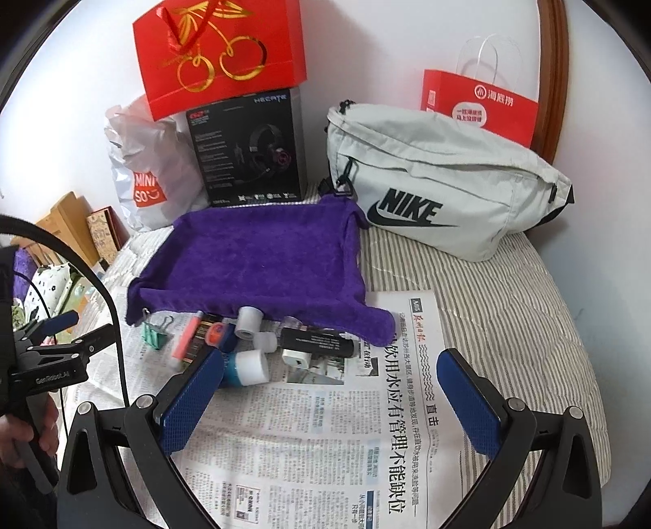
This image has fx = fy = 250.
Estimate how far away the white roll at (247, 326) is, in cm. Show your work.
Real size ≈ 4.0 cm
Edges: (245, 340), (252, 306)
Size in pixels = sqrt((252 - 245)^2 + (340 - 306)^2) = 35 px
Distance from the camera = focal length * real size / size in pixels = 250 * 4.0 / 35 = 28.6 cm
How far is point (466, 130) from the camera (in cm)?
29.0
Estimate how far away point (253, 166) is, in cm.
43.3
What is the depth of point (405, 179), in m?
0.33
